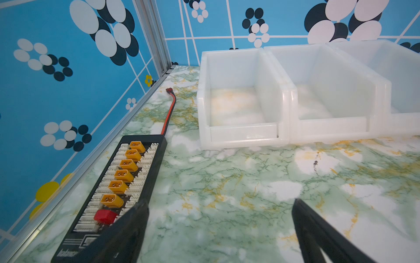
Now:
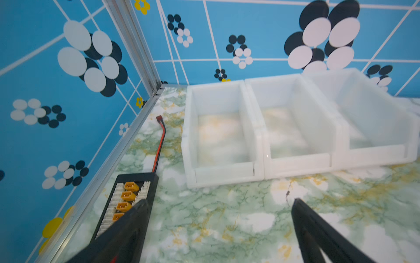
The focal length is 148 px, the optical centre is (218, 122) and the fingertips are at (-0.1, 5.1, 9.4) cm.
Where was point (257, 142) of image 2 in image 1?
[283, 99]
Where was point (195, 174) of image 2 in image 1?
[210, 132]
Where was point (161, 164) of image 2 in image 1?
[170, 131]
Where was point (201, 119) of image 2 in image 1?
[213, 93]
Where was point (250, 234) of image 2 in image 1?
[273, 202]
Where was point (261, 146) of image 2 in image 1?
[288, 104]
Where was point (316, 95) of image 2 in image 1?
[346, 58]
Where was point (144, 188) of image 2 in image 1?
[152, 149]
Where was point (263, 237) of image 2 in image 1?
[290, 206]
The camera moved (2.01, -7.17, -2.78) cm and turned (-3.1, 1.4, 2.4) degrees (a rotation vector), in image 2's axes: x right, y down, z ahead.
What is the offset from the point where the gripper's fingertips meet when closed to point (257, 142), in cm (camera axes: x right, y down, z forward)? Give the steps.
Same point in image 1: (283, 99)
Lens distortion: small
Without the rotation = (283, 99) rotated by (3.1, -1.4, -2.4) degrees = (278, 88)
Parallax in y = 88 - 142 = -54 px
Pixels from centre = 88 - 122 = -34 px
Depth = (focal length * move down - pixels from centre * move ahead) / parallax = (148 * (-7.17) - (-34) * (-2.78)) / (-54) = (-1061.16 - 94.52) / (-54) = -1155.68 / (-54) = 21.4 cm
Right of the camera ≈ 5.6 cm
Down from the camera ≈ 2.7 cm
From the fingertips = (right, down, depth) - fingertips = (5.6, 2.7, 21.4) - (-0.1, 5.1, 9.4) = (5.7, -2.4, 12.0) cm
Between the fingers? no
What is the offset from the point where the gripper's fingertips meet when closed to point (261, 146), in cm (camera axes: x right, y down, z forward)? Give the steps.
Same point in image 1: (288, 104)
Lens distortion: small
Without the rotation = (288, 104) rotated by (3.1, -1.4, -2.4) degrees = (283, 93)
Parallax in y = 93 - 146 = -53 px
Pixels from centre = 93 - 122 = -29 px
Depth = (focal length * move down - pixels from centre * move ahead) / parallax = (148 * (-7.17) - (-29) * (-2.78)) / (-53) = (-1061.16 - 80.62) / (-53) = -1141.78 / (-53) = 21.5 cm
Right of the camera ≈ 6.3 cm
Down from the camera ≈ 3.3 cm
From the fingertips = (right, down, depth) - fingertips = (6.3, 3.3, 21.5) - (-0.1, 5.1, 9.4) = (6.4, -1.8, 12.1) cm
Between the fingers? no
